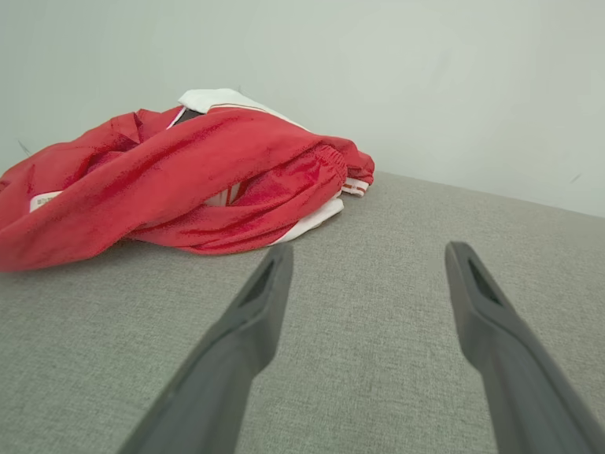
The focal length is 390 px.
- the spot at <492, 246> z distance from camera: 0.32 metres
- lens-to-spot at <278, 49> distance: 0.59 metres
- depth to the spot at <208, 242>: 0.29 metres
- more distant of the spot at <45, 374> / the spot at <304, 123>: The spot at <304, 123>
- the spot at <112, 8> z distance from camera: 0.63 metres
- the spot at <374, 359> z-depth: 0.22 metres
